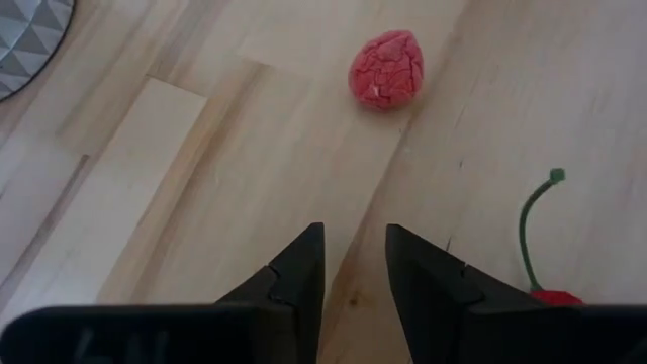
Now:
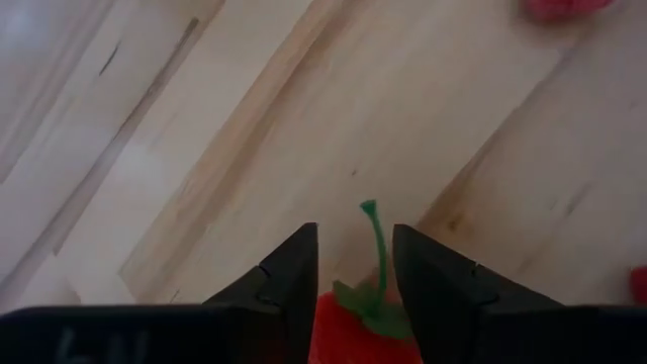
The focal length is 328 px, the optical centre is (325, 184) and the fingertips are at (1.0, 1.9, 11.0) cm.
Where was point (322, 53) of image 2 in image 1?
[208, 166]
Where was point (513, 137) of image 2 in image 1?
[383, 207]
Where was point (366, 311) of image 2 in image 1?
out of view
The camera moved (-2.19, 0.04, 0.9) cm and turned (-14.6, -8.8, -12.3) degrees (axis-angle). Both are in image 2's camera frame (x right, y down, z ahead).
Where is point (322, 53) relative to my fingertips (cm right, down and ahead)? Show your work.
Same point in image 1: (208, 166)
Lens distortion: small
With the camera's turn undone = (208, 166) rotated by (14.6, 8.8, 12.3) degrees = (273, 62)
Parallax in x = 273 - 322 = -49 px
Pixels from centre = 273 - 325 = -52 px
Depth = (focal length · move right - pixels from centre · move ahead) / parallax = (328 · (-2.19) - (-52) · 0.9) / (-49) = (-718.32 - (-46.8)) / (-49) = -671.52 / (-49) = 13.7 cm
Right of the camera = (x - centre x) · depth / focal length = (322 - 325) · 13.7 / 328 = -0.1 cm
Down from the camera = (y - centre y) · depth / focal length = (53 - 184) · 13.7 / 328 = -5.5 cm
Offset = (right, down, depth) - fingertips = (-0.1, -5.5, 13.7) - (1.0, 1.9, 11.0) = (-1.1, -7.4, 2.7) cm
Is that point where the fingertips would close? no
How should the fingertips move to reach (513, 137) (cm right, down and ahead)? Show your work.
Same point in image 1: (383, 207)
Lens distortion: small
With the camera's turn undone = (383, 207) rotated by (14.6, 8.8, 12.3) degrees = (440, 141)
Parallax in x = 440 - 513 = -73 px
Pixels from centre = 440 - 325 = 115 px
Depth = (focal length · move right - pixels from centre · move ahead) / parallax = (328 · (-2.19) - 115 · 0.9) / (-73) = (-718.32 - 103.5) / (-73) = -821.82 / (-73) = 11.3 cm
Right of the camera = (x - centre x) · depth / focal length = (513 - 325) · 11.3 / 328 = 6.5 cm
Down from the camera = (y - centre y) · depth / focal length = (137 - 184) · 11.3 / 328 = -1.6 cm
Offset = (right, down, depth) - fingertips = (6.5, -1.6, 11.3) - (1.0, 1.9, 11.0) = (5.5, -3.5, 0.3) cm
Is that point where the fingertips would close? no
